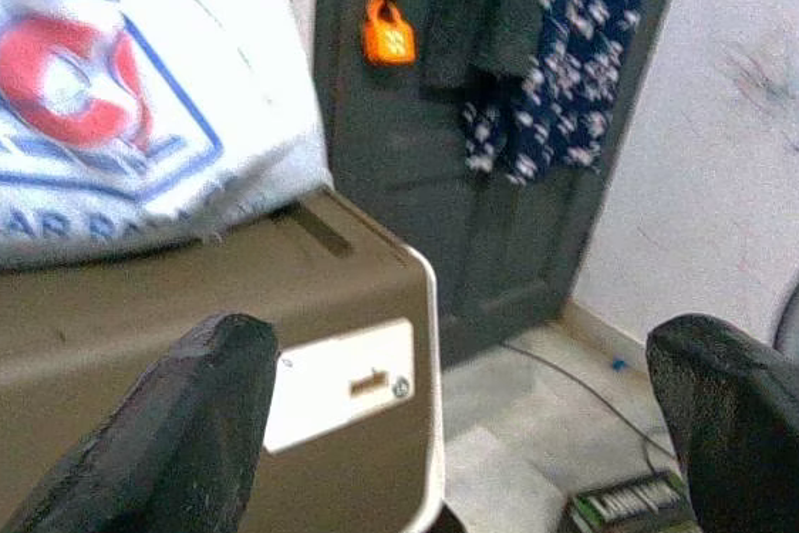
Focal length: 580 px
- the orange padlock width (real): 6.5 centimetres.
